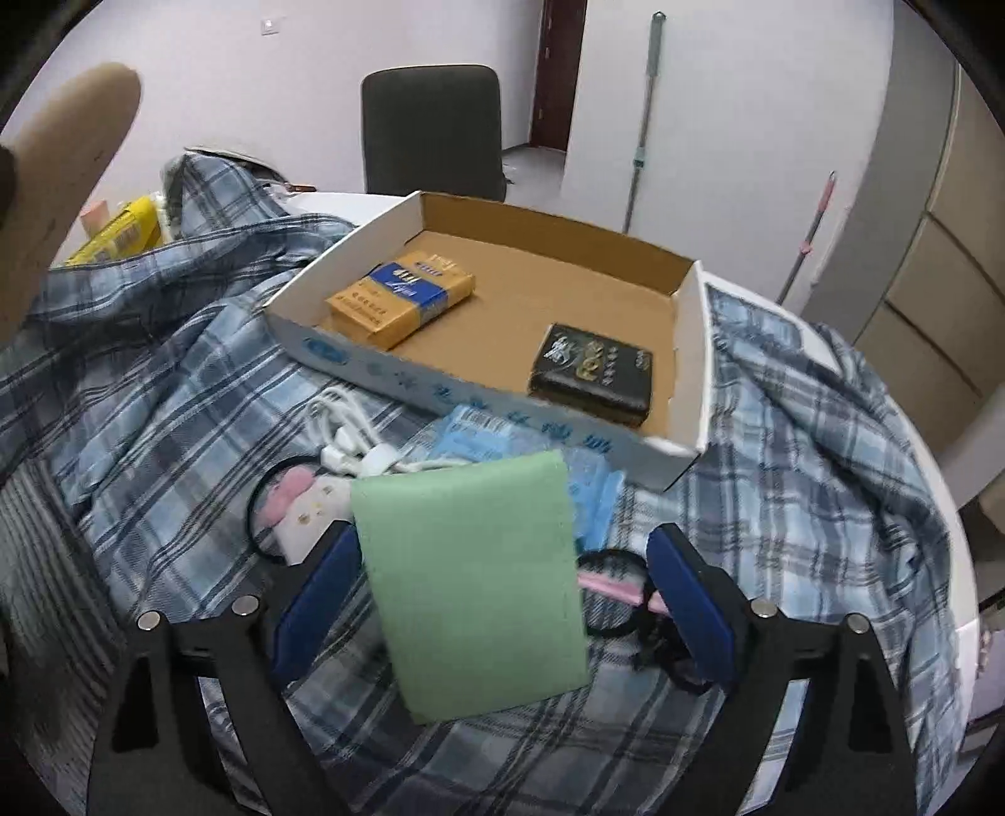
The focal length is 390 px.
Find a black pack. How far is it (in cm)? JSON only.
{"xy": [591, 373], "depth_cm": 19.6}
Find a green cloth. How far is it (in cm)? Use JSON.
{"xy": [477, 584], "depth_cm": 10.5}
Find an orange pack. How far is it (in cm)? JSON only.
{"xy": [402, 299], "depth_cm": 22.8}
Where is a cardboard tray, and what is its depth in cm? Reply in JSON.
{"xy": [690, 371], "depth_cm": 20.1}
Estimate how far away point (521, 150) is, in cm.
325.7
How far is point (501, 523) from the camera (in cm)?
11.0
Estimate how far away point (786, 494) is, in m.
0.18
